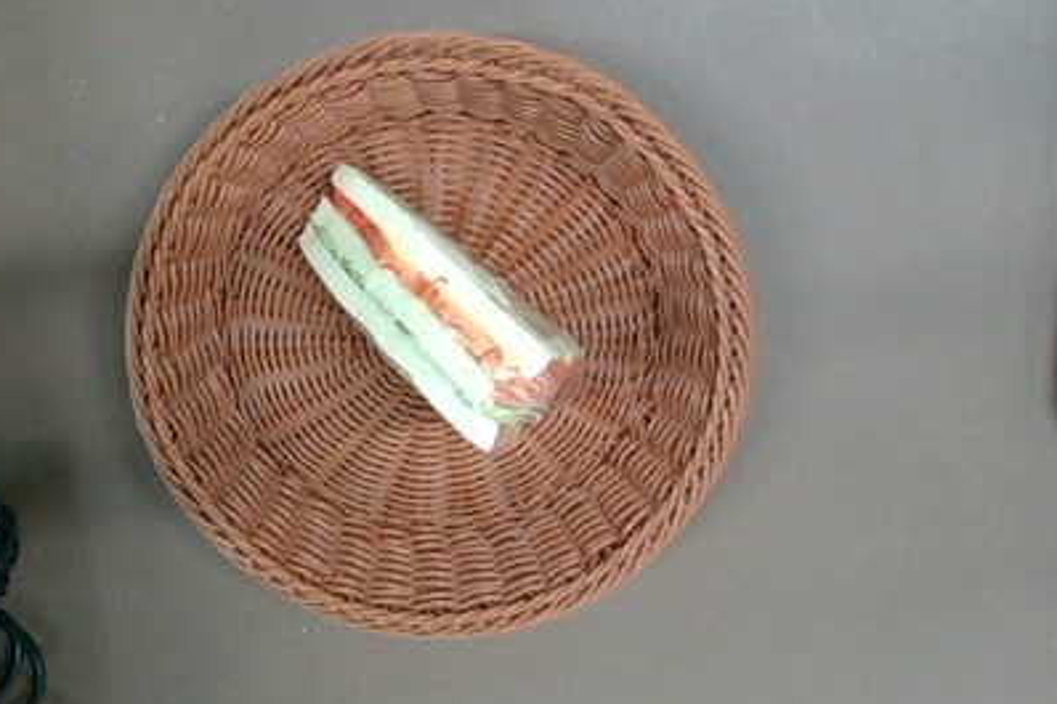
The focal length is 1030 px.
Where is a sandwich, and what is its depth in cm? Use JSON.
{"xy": [436, 312], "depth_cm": 42.6}
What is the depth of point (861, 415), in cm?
54.1
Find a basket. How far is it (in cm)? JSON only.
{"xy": [245, 474], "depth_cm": 52.4}
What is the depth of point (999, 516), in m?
0.555
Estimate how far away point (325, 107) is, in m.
0.467
